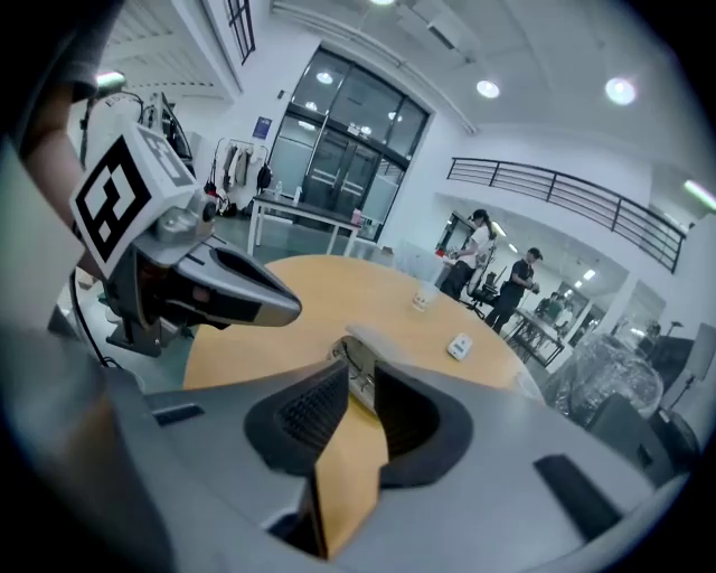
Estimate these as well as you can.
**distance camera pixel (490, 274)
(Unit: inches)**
175.9 in, roughly.

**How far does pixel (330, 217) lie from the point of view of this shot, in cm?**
The camera is 176.4 cm from pixel (330, 217).

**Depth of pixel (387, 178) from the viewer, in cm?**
Looks like 428.6 cm.

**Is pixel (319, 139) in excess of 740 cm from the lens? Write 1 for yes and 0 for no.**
0

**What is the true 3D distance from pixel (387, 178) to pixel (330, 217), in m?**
~3.507 m

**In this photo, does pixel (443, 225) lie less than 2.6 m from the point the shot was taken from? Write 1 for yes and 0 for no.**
0

